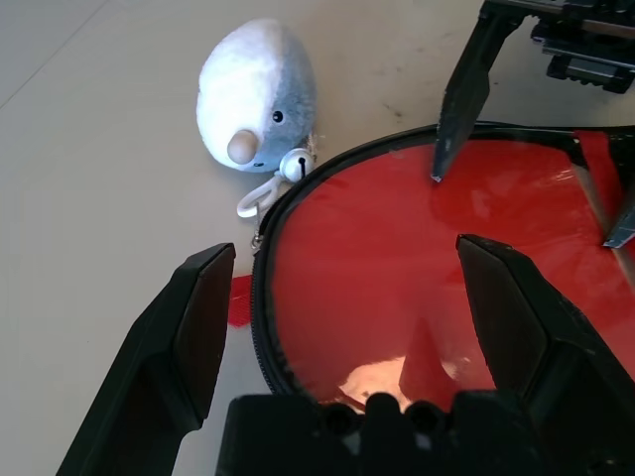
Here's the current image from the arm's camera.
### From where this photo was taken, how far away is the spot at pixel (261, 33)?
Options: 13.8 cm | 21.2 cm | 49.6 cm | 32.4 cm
21.2 cm

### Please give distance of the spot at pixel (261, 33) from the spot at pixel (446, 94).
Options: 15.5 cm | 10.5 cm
10.5 cm

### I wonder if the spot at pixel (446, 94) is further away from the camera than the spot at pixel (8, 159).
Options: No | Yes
No

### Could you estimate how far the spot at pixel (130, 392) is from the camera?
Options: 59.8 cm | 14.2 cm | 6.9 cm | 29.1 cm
6.9 cm

